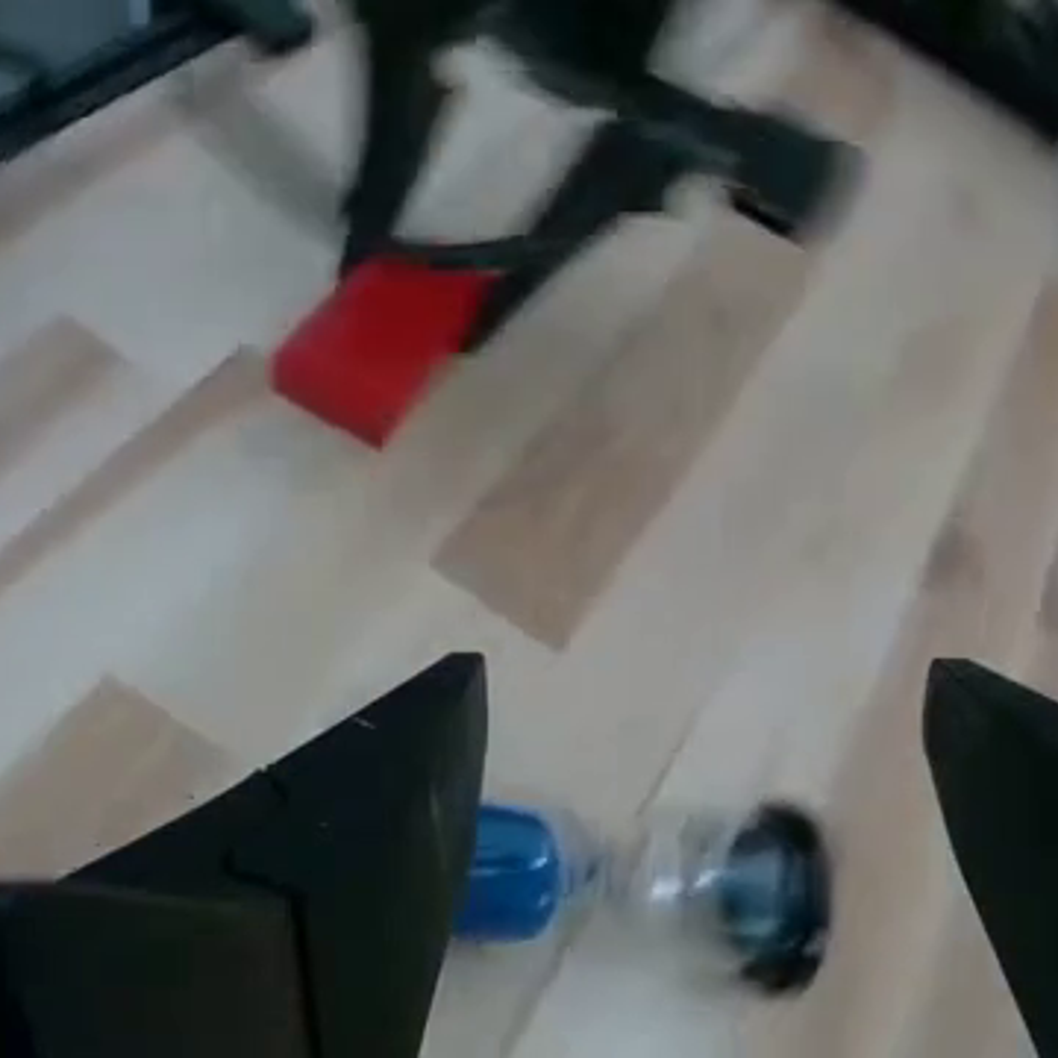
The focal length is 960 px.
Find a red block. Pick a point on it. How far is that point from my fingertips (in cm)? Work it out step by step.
Where the fingertips would meet: pixel (711, 693), depth ~ 10.9 cm
Red block: pixel (360, 357), depth ~ 24.9 cm
Ahead = object depth - fingertip depth = 24.9 - 10.9 = 14.0 cm
Right of the fingertips ~ -7.8 cm
Down from the fingertips ~ -6.4 cm
Distance = sqrt(ahead**2 + right**2 + down**2) = sqrt(14.0**2 + (-7.8)**2 + (-6.4)**2) = 17.3 cm
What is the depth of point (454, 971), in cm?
22.5
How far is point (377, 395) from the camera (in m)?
0.247
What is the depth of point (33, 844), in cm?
21.2
